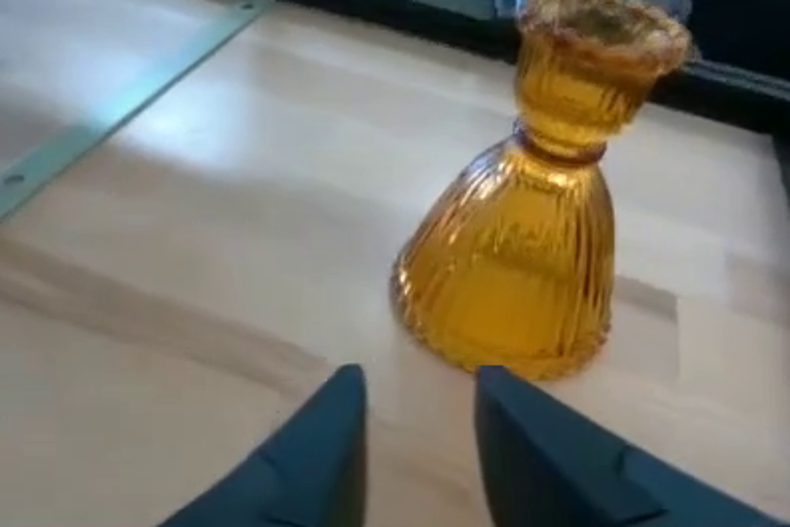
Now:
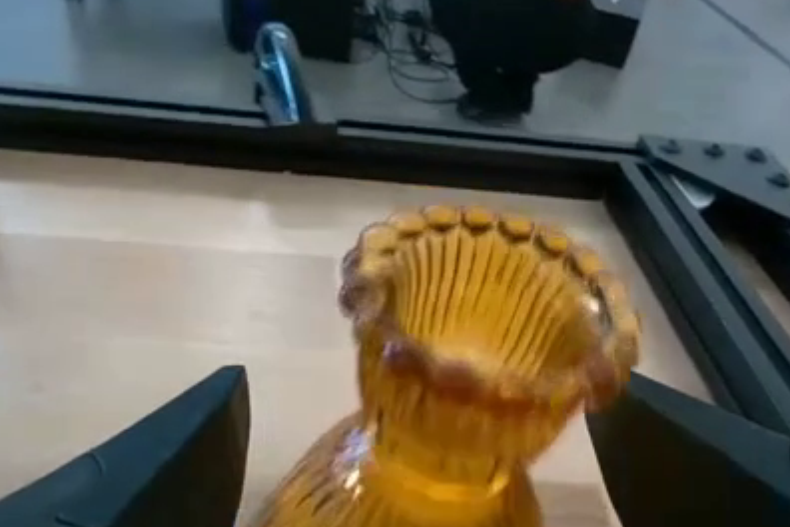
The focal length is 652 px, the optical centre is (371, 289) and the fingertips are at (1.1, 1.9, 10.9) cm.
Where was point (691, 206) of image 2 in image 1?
out of view
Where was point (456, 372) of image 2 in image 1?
[566, 37]
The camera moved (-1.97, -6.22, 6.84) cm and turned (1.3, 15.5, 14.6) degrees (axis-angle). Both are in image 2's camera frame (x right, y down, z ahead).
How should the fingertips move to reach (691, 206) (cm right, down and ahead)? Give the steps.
Match in image 1: out of view, so can't triangulate
Depth by eye ≈ 25.4 cm
Right of the camera = (x − centre x) × depth / focal length = (691 − 371) × 25.4 / 652 = 12.5 cm
Down from the camera = (y − centre y) × depth / focal length = (206 − 289) × 25.4 / 652 = -3.2 cm
From the fingertips = (right, down, depth) − fingertips = (12.5, -3.2, 25.4) − (1.1, 1.9, 10.9) = (11.4, -5.1, 14.5) cm
Is that point where the fingertips would close? no
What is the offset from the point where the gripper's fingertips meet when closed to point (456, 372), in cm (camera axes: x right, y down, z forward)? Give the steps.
Match in image 1: (566, 37)
Lens distortion: small
Without the rotation = (566, 37) rotated by (-1.3, -15.5, -14.6) degrees = (321, 43)
Shift in y = 43 − 372 = -329 px
Pixels from centre = 43 − 289 = -246 px
Depth = (focal length × move down − pixels from centre × move ahead) / shift = (652 × (-6.22) − (-246) × 6.84) / (-329) = (-4055.44 − (-1682.64)) / (-329) = -2372.8 / (-329) = 7.2 cm
Right of the camera = (x − centre x) × depth / focal length = (456 − 371) × 7.2 / 652 = 0.9 cm
Down from the camera = (y − centre y) × depth / focal length = (372 − 289) × 7.2 / 652 = 0.9 cm
From the fingertips = (right, down, depth) − fingertips = (0.9, 0.9, 7.2) − (1.1, 1.9, 10.9) = (-0.2, -1.0, -3.7) cm
Is that point where the fingertips would close? no
